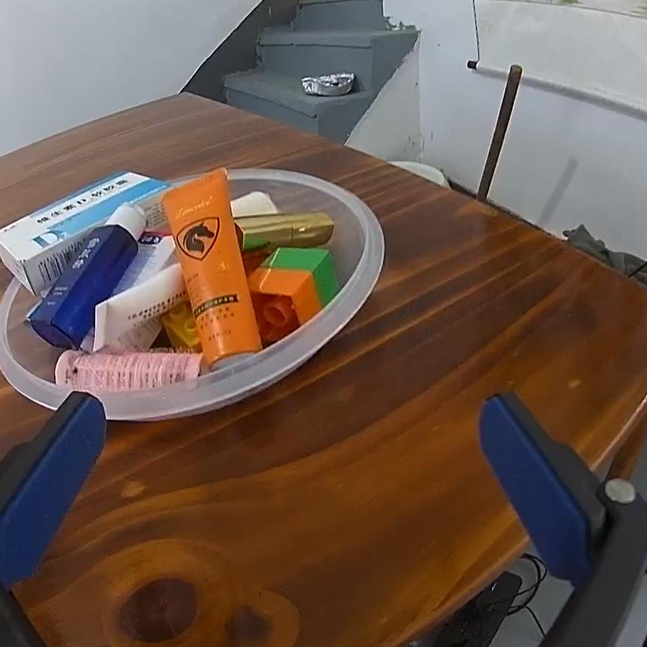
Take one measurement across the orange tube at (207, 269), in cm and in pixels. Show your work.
Physical span ≈ 3.0 cm
Opposite edges: (181, 276), (243, 260)
Span in the image = √((243 − 181)² + (276 − 260)²) = 64 px
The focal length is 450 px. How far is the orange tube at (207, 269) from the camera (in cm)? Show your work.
Distance = focal length × physical span / span in the image = 450 × 3.0 / 64 = 21.1 cm
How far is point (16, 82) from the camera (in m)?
1.622
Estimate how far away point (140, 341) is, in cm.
21.0
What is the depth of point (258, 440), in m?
0.176
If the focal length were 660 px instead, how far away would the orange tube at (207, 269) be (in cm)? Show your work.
Distance = focal length × physical span / span in the image = 660 × 3.0 / 64 = 30.9 cm
